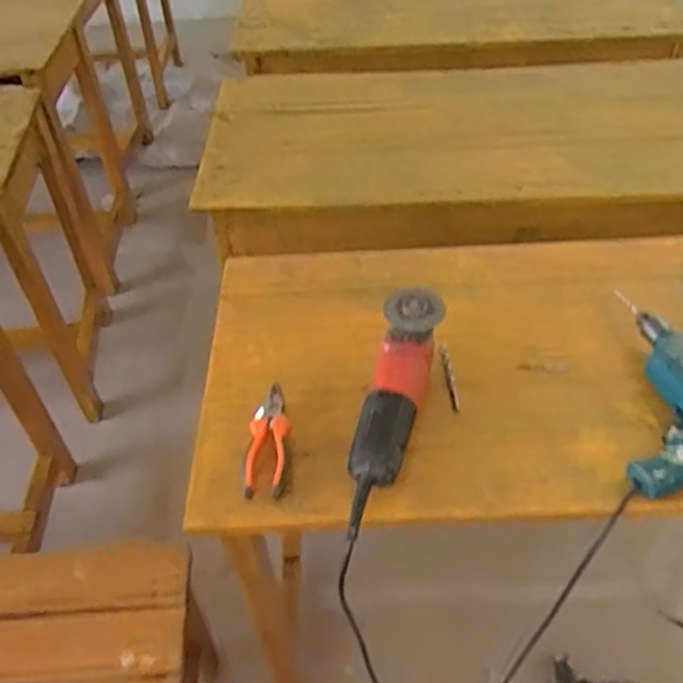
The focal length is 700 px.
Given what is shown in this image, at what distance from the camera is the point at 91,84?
6.980 ft

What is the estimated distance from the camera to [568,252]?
1078 mm

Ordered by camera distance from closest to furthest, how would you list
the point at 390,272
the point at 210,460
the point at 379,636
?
the point at 210,460
the point at 390,272
the point at 379,636

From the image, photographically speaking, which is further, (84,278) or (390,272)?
(84,278)

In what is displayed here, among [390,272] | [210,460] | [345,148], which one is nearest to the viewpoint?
[210,460]

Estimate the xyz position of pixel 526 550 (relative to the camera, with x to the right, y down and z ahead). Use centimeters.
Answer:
(40.4, 45.7, 153.8)

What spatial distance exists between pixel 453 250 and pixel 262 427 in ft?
1.482

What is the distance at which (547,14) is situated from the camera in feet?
5.371

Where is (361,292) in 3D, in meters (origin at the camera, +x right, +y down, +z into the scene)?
(0.030, -0.074, 1.056)

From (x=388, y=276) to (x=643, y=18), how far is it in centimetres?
100.4

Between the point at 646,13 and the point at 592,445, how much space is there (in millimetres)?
1210

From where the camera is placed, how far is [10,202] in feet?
4.722

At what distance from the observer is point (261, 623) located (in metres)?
0.989

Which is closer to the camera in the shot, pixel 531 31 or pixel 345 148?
pixel 345 148

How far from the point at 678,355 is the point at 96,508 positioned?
4.449 feet

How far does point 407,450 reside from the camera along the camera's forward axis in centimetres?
83.8

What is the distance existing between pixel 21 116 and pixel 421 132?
2.816ft

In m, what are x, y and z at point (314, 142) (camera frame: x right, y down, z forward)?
(-0.048, -0.358, 1.264)

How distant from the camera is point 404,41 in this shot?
5.517ft

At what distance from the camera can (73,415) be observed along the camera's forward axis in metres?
1.743

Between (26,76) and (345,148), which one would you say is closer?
(345,148)

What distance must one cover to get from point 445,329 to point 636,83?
0.794 m

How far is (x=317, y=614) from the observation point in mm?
1332
